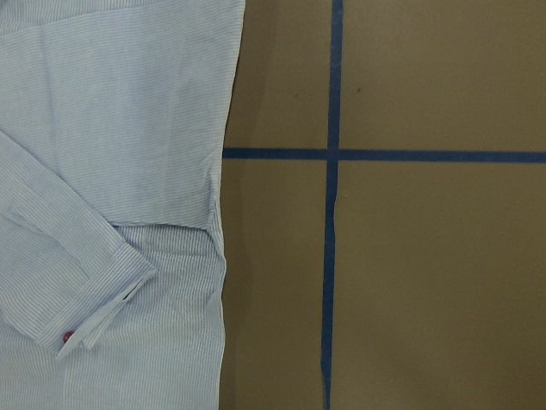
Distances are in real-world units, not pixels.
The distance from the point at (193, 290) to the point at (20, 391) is 0.200 m.
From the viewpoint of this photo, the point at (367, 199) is 0.356 m away.
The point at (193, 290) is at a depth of 0.367 m.
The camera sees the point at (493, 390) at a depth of 0.352 m.
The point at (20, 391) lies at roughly 0.384 m from the camera.
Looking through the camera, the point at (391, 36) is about 0.348 m away.
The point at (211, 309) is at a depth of 0.364 m.
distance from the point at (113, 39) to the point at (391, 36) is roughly 0.250 m
